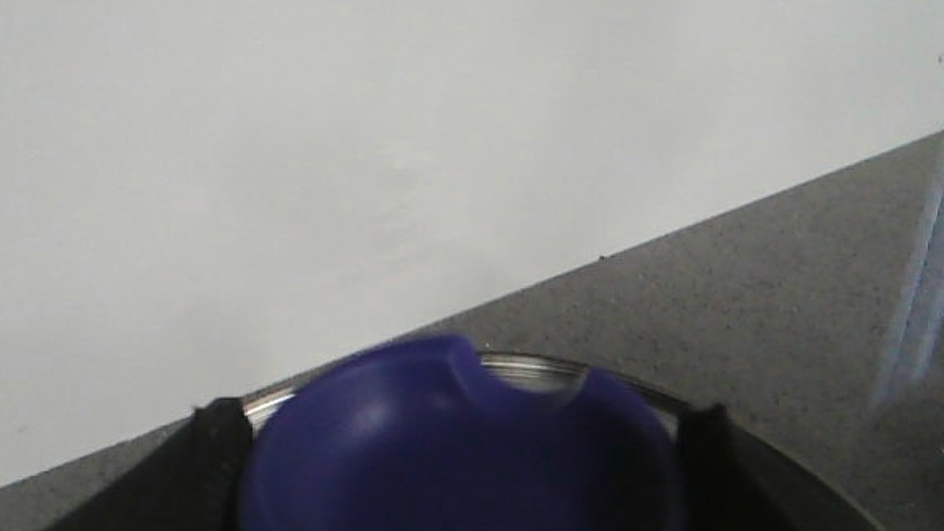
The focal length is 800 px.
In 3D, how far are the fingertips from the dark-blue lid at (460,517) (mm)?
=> 8 mm
